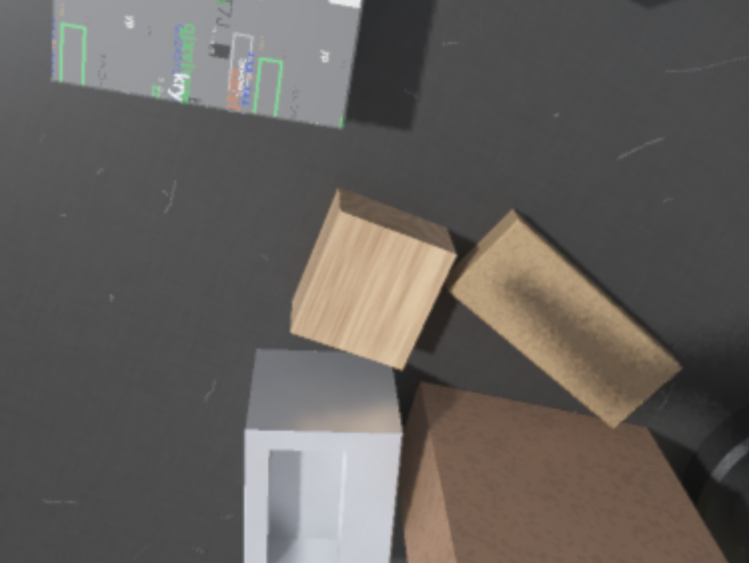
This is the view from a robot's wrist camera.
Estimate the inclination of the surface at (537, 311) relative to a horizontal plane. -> ~0°
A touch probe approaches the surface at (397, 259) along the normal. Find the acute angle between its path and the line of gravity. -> ~0°
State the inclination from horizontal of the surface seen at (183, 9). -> ~0°
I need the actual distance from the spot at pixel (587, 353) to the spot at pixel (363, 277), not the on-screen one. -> ~0.094 m
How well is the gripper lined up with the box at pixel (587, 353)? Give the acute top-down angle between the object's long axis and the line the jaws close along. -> ~43°
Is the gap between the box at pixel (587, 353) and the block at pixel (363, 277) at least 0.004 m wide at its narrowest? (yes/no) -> Yes
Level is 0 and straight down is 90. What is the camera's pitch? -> ~67°
